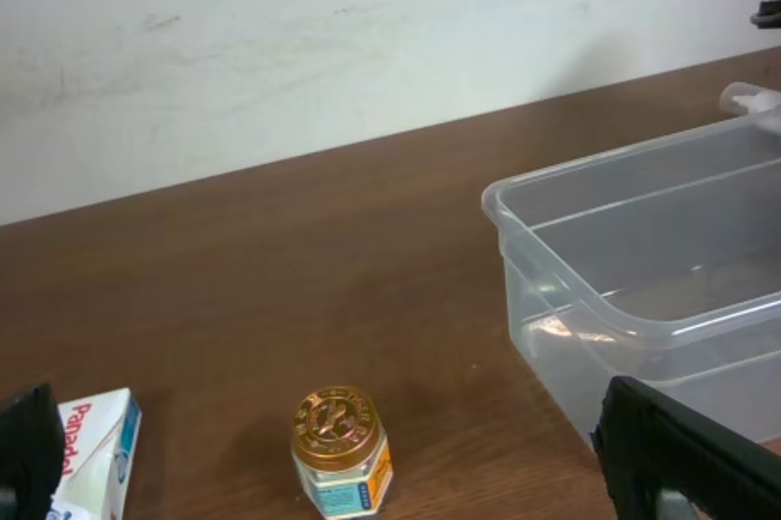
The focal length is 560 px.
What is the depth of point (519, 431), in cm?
28.0
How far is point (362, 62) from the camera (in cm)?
60.1
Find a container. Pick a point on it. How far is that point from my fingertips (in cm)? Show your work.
Where the fingertips would meet: pixel (331, 410), depth ≈ 9.5 cm
Container: pixel (339, 437), depth ≈ 23.6 cm
Ahead = object depth - fingertip depth = 23.6 - 9.5 = 14.1 cm
Right of the fingertips ≈ 0.2 cm
Down from the fingertips ≈ 6.1 cm
Straight-line distance = √(ahead² + right² + down²) = √(14.1² + 0.2² + 6.1²) = 15.4 cm
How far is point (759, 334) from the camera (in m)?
0.204
